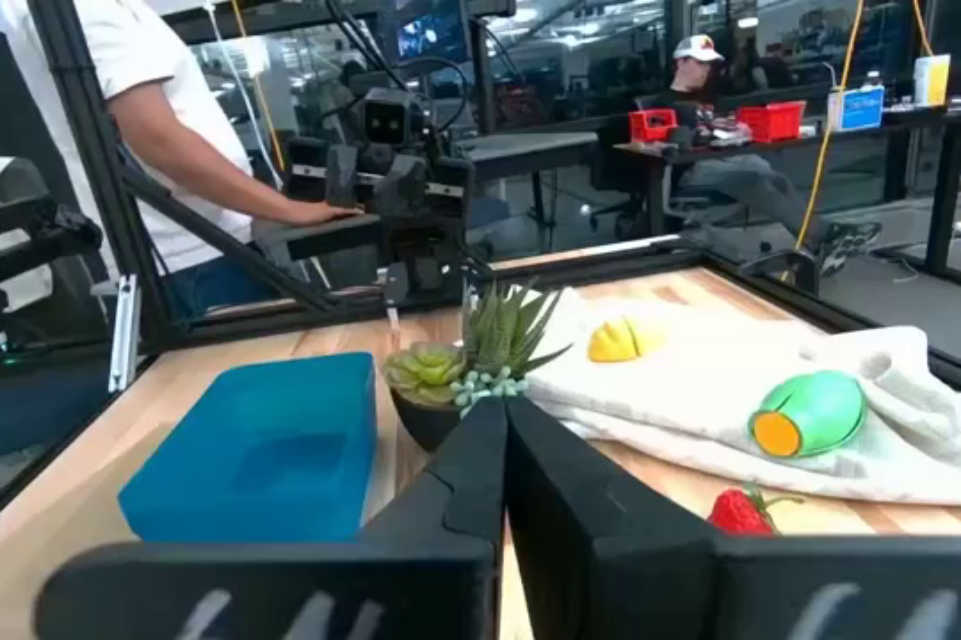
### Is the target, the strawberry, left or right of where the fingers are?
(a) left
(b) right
(b)

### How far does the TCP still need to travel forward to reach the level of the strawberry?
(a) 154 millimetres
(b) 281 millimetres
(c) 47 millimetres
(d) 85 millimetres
(a)

